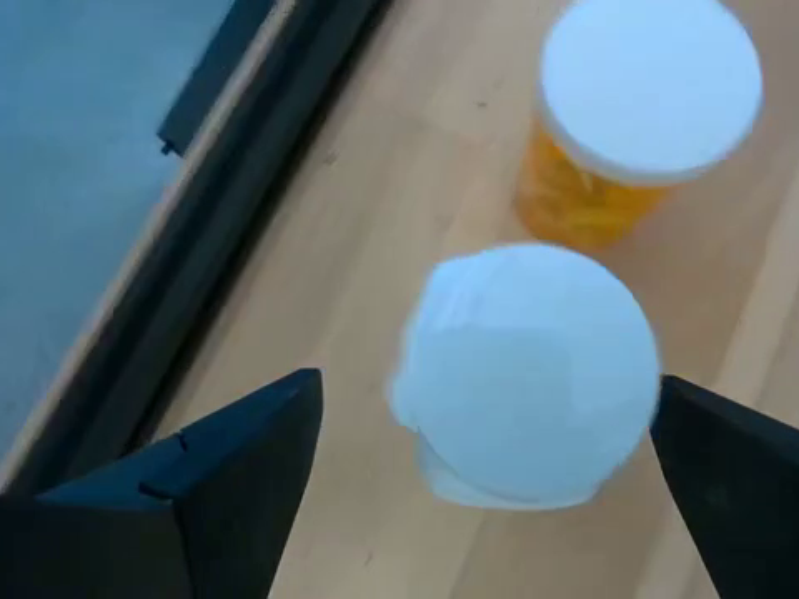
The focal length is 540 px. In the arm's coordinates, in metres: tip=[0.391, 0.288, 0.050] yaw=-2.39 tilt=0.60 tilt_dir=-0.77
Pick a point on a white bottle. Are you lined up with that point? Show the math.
White bottle: pixel (525, 375)
Where the gripper would land, going straight down: (487, 398)
Error right in the picture: about 0.004 m
Error up in the picture: about 0.002 m
Picture right, in the arm's axes = (cos(yaw), sin(yaw)) = (cos(-2.39), sin(-2.39)) = (-0.731, -0.683)
Picture up, in the arm's axes = (-sin(yaw), cos(yaw)) = (0.683, -0.731)
Move = error right * picture right + error up * picture up = 0.004 * (-0.731, -0.683) + 0.002 * (0.683, -0.731) = (-0.002, -0.004) m
Target = tip + move = (0.391, 0.288) + (-0.002, -0.004) = (0.389, 0.284) m
Length of the move = sqrt((-0.002)^2 + (-0.004)^2) = 0.004 m
Lined up (within 0.02 m)? 0.004 < 0.02, so yes
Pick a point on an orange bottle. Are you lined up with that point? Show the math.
Orange bottle: pixel (633, 117)
Where the gripper would land, going straight down: (487, 398)
Error right in the picture: about 0.030 m
Error up in the picture: about 0.055 m
Picture right, in the arm's axes = (cos(yaw), sin(yaw)) = (cos(-2.39), sin(-2.39)) = (-0.731, -0.683)
Picture up, in the arm's axes = (-sin(yaw), cos(yaw)) = (0.683, -0.731)
Move = error right * picture right + error up * picture up = 0.030 * (-0.731, -0.683) + 0.055 * (0.683, -0.731) = (0.016, -0.061) m
Target = tip + move = (0.391, 0.288) + (0.016, -0.061) = (0.407, 0.227) m
Length of the move = sqrt(0.016^2 + (-0.061)^2) = 0.063 m
Lined up (within 0.02 m)? 0.063 >= 0.02, so no
